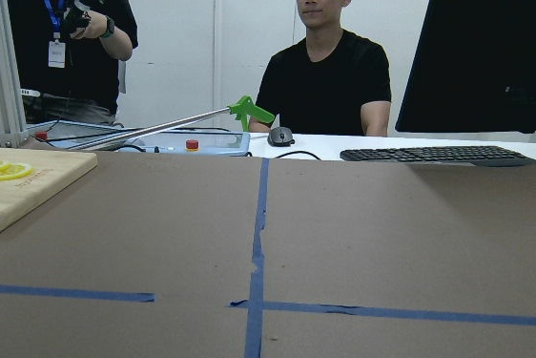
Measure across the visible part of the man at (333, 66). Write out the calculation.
Physical size ≈ 43.9 cm
Edge pixels: (268, 64), (388, 69)
Apparent size = sqrt((388 - 268)^2 + (69 - 64)^2) = 120 px
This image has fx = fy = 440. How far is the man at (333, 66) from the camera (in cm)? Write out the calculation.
Depth = focal length * physical size / apparent size = 440 * 43.9 / 120 = 161.0 cm
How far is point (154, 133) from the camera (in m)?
1.07
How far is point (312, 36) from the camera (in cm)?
157.8
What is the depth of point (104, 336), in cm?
27.4
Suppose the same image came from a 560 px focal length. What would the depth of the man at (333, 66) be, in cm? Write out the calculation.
Depth = focal length * physical size / apparent size = 560 * 43.9 / 120 = 204.9 cm
